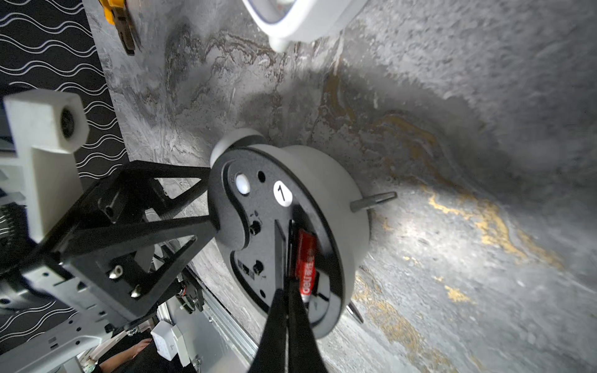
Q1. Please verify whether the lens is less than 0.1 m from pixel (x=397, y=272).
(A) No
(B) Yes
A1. (A) No

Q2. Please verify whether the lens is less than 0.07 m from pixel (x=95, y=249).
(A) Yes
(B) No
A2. (B) No

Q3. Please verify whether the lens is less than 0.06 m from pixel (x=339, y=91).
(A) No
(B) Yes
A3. (A) No

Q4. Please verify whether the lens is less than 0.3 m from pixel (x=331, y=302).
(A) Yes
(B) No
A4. (A) Yes

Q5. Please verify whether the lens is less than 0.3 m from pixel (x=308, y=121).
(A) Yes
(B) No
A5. (A) Yes

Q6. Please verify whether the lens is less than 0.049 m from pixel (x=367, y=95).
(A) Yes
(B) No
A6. (B) No

